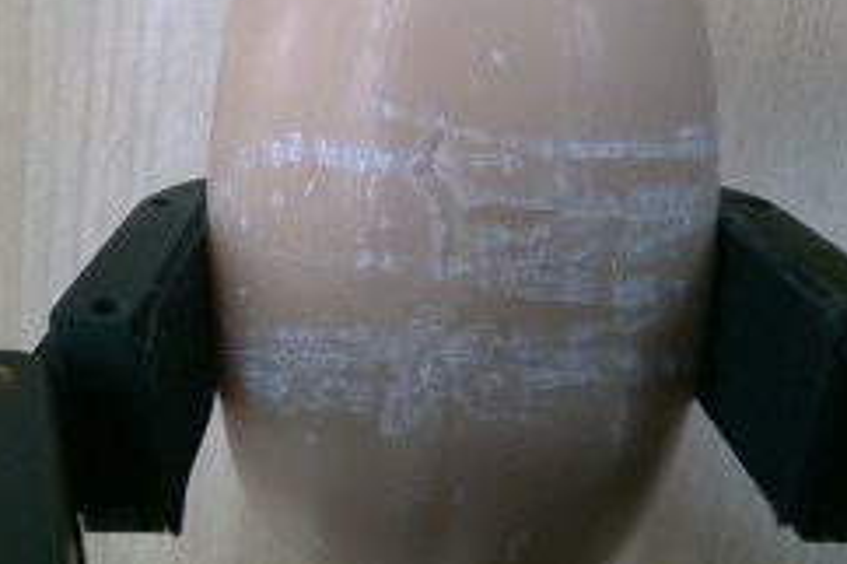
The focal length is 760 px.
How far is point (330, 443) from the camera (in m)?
0.074
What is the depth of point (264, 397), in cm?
7.6
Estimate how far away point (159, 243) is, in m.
0.080
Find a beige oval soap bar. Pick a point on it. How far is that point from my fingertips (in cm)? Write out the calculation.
Where the fingertips would meet: at (436, 275), depth ≈ 11.4 cm
Beige oval soap bar: at (463, 225), depth ≈ 6.9 cm
Forward = object depth - fingertip depth = 6.9 - 11.4 = -4.5 cm
Right of the fingertips ≈ -0.1 cm
Down from the fingertips ≈ -0.7 cm
Total distance = √(forward² + right² + down²) = √((-4.5)² + (-0.1)² + (-0.7)²) = 4.6 cm
